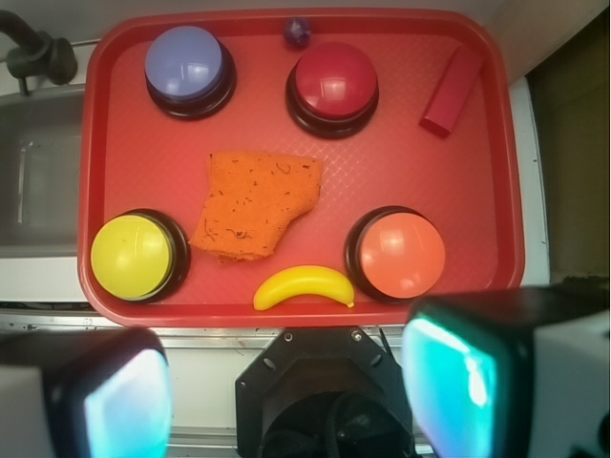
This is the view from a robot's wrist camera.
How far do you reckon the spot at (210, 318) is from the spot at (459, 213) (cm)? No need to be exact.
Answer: 25 cm
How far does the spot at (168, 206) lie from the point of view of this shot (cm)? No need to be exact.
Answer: 29 cm
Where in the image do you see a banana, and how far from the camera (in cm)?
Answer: (304, 286), 26 cm
